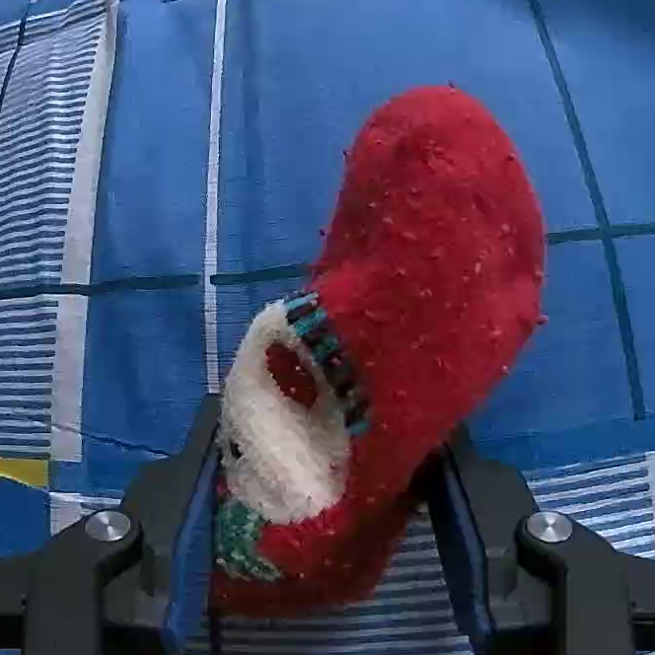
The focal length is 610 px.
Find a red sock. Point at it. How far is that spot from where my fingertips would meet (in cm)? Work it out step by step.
Where the fingertips would meet: at (335, 416), depth ≈ 12.9 cm
Red sock: at (403, 322), depth ≈ 9.3 cm
Ahead = object depth - fingertip depth = 9.3 - 12.9 = -3.6 cm
Right of the fingertips ≈ 1.0 cm
Down from the fingertips ≈ -2.5 cm
Straight-line distance = sqrt(ahead^2 + right^2 + down^2) = sqrt((-3.6)^2 + 1.0^2 + (-2.5)^2) = 4.5 cm
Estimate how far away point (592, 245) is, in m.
0.129
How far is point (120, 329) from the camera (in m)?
0.139
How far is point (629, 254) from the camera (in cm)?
12.6
